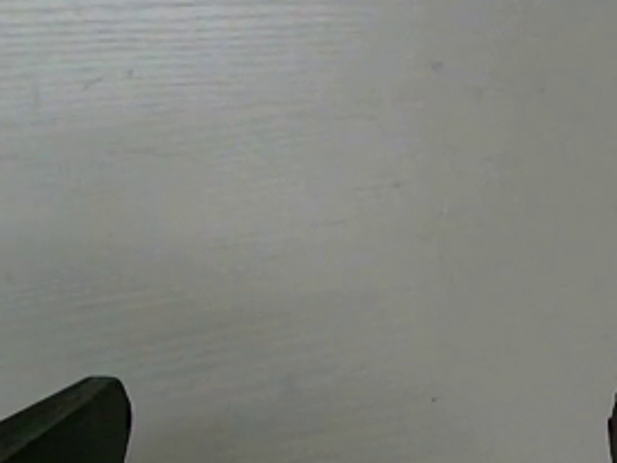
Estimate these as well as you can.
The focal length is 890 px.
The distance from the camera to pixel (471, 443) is 0.316 m.
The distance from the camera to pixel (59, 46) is 0.283 m.
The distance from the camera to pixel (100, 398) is 0.143 m.
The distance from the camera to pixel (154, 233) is 0.291 m.
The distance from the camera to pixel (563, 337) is 0.322 m.
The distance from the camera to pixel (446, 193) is 0.311 m.
